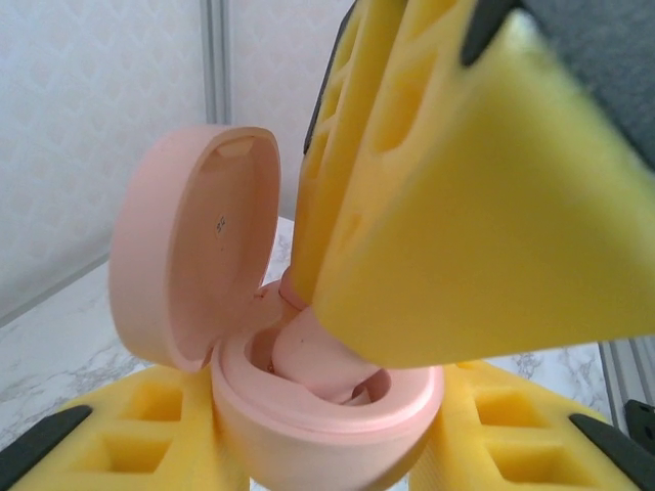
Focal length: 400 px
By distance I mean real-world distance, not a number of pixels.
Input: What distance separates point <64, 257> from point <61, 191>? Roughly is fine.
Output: 4 in
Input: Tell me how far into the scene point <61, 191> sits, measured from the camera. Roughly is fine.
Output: 21 in
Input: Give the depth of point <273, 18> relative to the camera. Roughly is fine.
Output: 26 in
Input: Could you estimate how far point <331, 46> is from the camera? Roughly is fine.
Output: 25 in
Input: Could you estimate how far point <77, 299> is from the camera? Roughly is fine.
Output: 21 in
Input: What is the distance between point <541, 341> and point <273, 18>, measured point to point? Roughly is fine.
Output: 29 in
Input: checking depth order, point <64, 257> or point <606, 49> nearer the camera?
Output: Point <606, 49>
